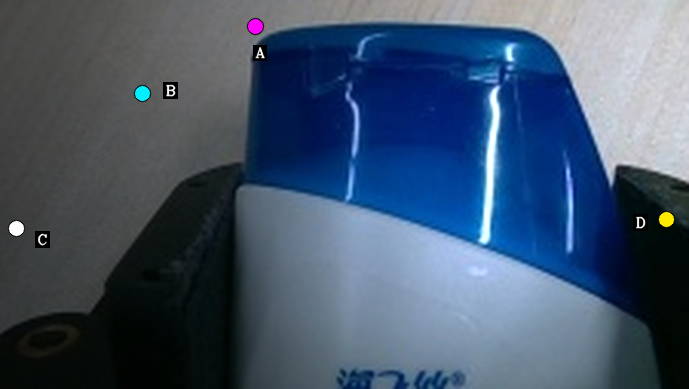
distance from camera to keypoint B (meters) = 0.117
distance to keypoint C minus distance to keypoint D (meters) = 0.033
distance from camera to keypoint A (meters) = 0.118
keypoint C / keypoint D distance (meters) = 0.101
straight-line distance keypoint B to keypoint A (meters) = 0.023
